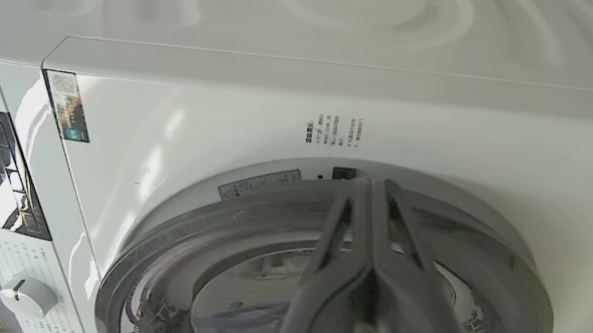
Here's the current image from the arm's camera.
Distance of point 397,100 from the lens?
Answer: 38.1 centimeters
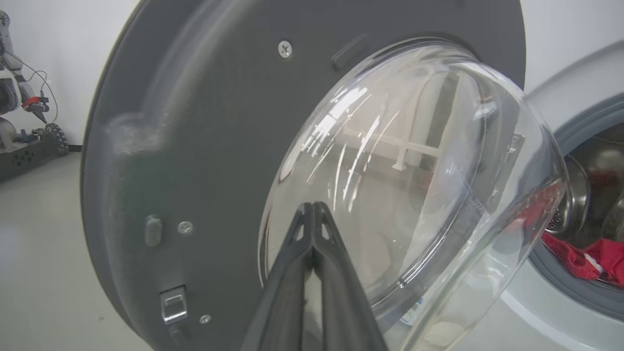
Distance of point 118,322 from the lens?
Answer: 50.5 centimeters
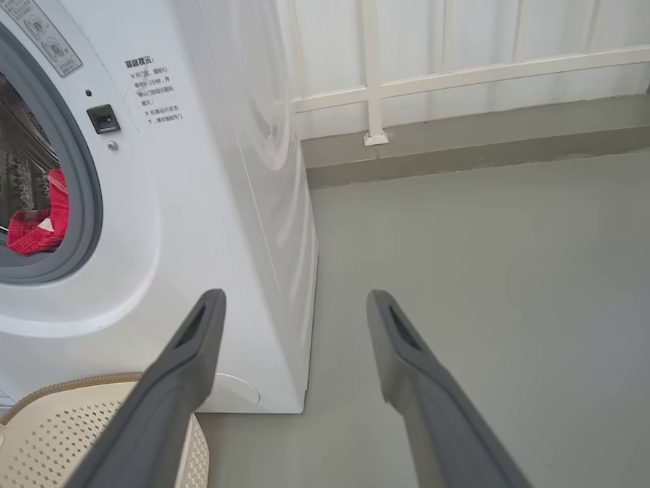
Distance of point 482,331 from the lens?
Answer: 60.4 centimeters
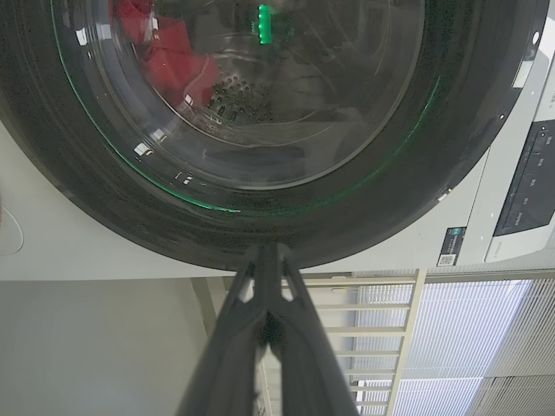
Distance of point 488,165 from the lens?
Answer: 39.8 centimeters
